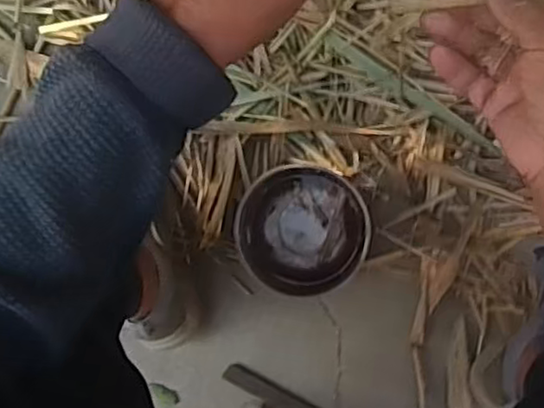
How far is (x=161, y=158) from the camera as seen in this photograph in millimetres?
333

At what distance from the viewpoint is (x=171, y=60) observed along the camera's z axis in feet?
0.987

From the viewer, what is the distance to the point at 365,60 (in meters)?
0.789

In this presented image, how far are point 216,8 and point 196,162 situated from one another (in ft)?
1.851

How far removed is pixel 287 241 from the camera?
854mm

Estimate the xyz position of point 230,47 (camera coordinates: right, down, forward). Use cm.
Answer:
(-1.9, -7.3, 31.0)

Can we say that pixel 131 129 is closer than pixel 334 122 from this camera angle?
Yes

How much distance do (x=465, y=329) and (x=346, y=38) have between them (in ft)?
1.294

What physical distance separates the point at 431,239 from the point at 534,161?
493 millimetres

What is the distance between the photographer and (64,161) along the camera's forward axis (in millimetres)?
303

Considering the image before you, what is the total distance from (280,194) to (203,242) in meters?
0.120

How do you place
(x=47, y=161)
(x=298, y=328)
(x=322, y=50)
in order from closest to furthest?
(x=47, y=161) < (x=322, y=50) < (x=298, y=328)

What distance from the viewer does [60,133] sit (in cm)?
30.3

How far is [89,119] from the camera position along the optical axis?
30.4 cm

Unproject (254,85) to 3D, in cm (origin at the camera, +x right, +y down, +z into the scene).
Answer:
(-2.0, -13.8, 77.0)

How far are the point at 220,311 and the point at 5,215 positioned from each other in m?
0.604

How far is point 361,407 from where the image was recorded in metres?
0.868

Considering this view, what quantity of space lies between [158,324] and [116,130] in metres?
0.532

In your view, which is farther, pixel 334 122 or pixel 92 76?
pixel 334 122

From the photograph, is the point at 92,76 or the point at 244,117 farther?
the point at 244,117

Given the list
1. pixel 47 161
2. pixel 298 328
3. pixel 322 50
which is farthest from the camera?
pixel 298 328

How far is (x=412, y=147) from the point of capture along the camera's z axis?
0.836m

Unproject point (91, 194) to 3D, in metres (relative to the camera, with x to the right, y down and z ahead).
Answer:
(-0.085, -0.004, 0.313)
